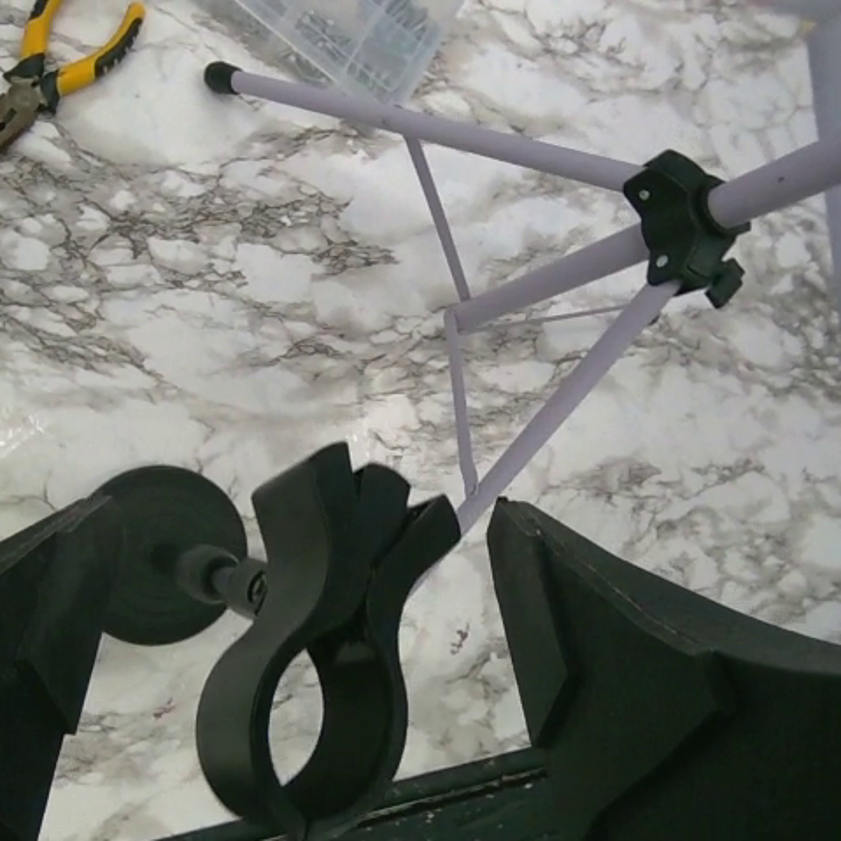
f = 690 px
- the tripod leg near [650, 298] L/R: Right.
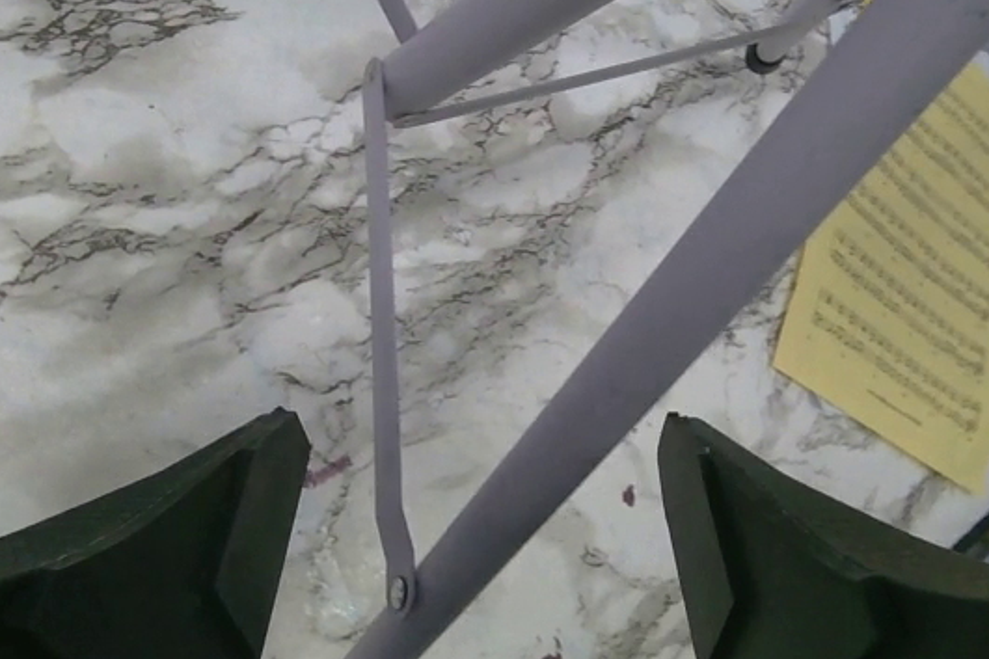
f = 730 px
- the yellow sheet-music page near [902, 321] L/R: Right.
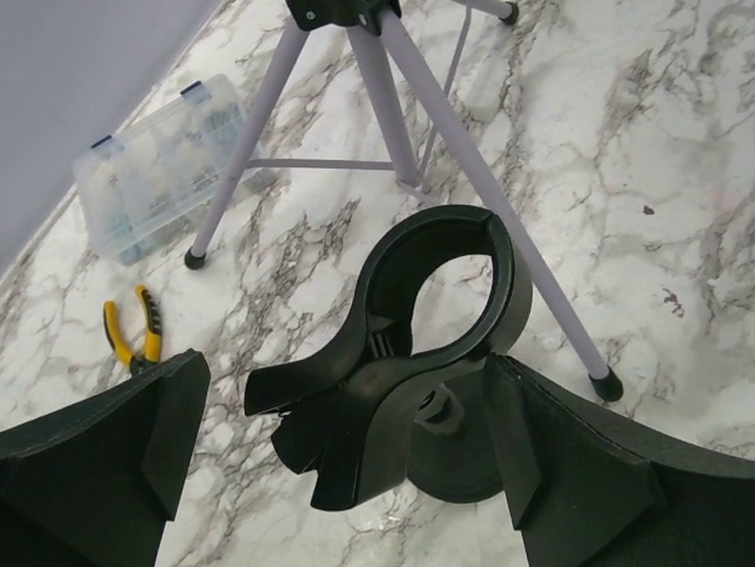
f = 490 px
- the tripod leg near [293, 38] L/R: Left.
